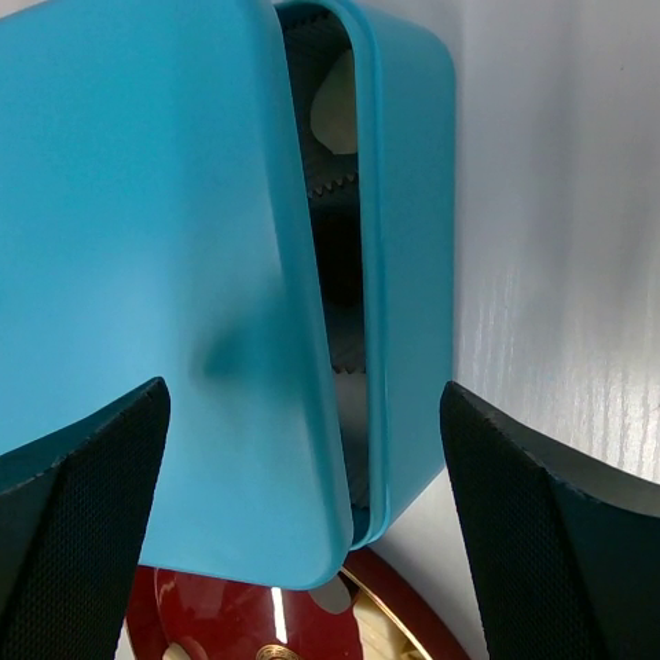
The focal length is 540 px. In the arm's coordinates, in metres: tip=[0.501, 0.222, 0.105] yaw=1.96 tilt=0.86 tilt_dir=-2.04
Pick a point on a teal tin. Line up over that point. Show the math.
Teal tin: pixel (113, 202)
Where the gripper would land: (302, 394)
Offset right in the image ≈ -0.054 m
Offset up in the image ≈ 0.051 m
Image right, in the arm's axes = (cos(yaw), sin(yaw)) = (cos(1.96), sin(1.96)) = (-0.379, 0.925)
Image up, in the arm's axes = (-sin(yaw), cos(yaw)) = (-0.925, -0.379)
Move = offset right * image right + offset up * image up = -0.054 * (-0.379, 0.925) + 0.051 * (-0.925, -0.379) = (-0.027, -0.069) m
New position = tip + move = (0.501, 0.222) + (-0.027, -0.069) = (0.474, 0.153) m
Length of the move = sqrt((-0.027)^2 + (-0.069)^2) = 0.074 m
Lined up before the move (within 0.02 m)? 0.074 >= 0.02, so no
